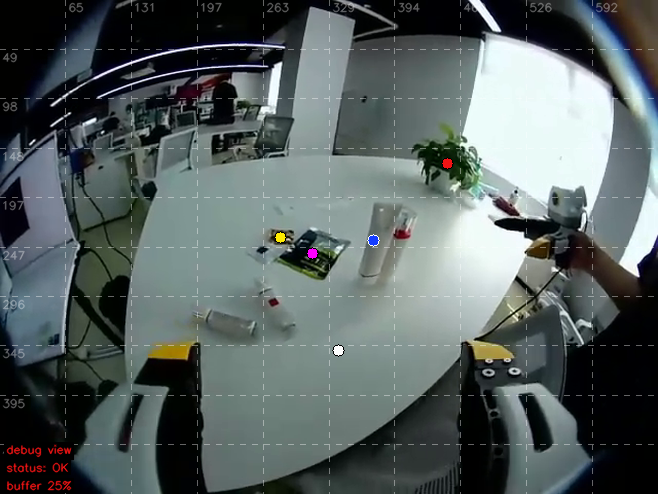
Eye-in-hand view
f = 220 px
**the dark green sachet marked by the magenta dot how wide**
0.114 m

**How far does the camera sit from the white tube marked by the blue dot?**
0.371 m

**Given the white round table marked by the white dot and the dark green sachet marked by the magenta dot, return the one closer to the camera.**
the white round table

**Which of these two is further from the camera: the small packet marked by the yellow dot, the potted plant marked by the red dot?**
the potted plant

